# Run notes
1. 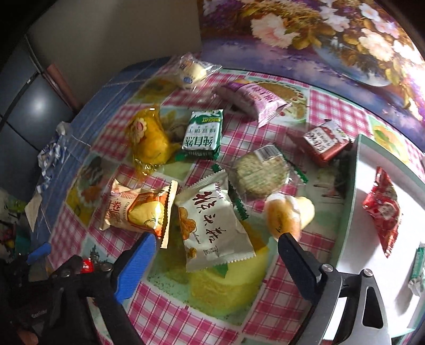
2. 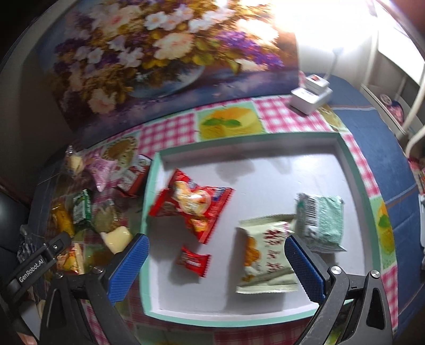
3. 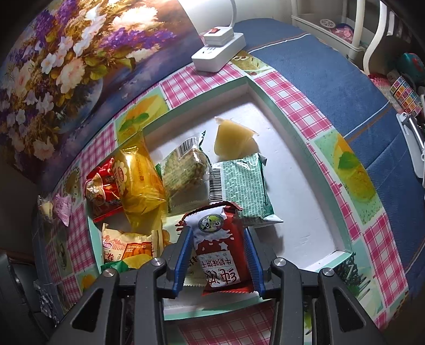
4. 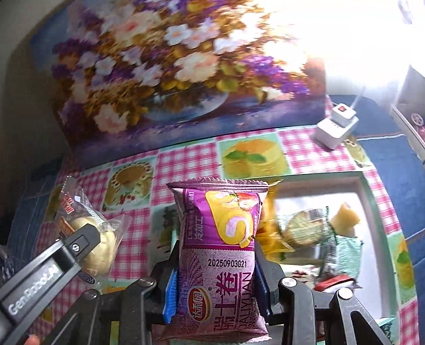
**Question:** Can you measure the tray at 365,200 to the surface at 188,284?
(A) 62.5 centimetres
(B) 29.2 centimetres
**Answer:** (B) 29.2 centimetres

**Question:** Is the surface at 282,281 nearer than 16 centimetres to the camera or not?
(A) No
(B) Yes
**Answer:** (B) Yes

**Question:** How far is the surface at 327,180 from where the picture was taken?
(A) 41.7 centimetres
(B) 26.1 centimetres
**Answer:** (B) 26.1 centimetres

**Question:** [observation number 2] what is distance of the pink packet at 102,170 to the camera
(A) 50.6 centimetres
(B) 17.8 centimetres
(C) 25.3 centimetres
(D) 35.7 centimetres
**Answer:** (C) 25.3 centimetres

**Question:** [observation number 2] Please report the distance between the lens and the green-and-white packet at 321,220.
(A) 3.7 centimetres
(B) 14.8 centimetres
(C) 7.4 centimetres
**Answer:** (B) 14.8 centimetres

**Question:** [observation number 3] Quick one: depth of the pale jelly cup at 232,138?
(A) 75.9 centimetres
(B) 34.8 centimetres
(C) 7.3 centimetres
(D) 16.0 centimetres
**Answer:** (D) 16.0 centimetres

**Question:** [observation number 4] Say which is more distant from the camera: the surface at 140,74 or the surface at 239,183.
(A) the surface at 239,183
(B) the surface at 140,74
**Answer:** (B) the surface at 140,74

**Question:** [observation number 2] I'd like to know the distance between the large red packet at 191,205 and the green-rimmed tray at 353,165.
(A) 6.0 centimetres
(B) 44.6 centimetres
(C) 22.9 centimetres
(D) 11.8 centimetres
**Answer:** (C) 22.9 centimetres

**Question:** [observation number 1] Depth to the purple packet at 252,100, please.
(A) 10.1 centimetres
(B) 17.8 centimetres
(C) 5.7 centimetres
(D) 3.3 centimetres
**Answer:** (B) 17.8 centimetres

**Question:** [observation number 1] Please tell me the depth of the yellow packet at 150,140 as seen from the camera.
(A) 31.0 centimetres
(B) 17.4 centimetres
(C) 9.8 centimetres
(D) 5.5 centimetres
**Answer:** (B) 17.4 centimetres

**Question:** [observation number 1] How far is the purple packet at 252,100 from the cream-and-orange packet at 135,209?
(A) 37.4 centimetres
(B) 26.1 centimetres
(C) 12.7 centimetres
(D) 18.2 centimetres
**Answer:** (D) 18.2 centimetres

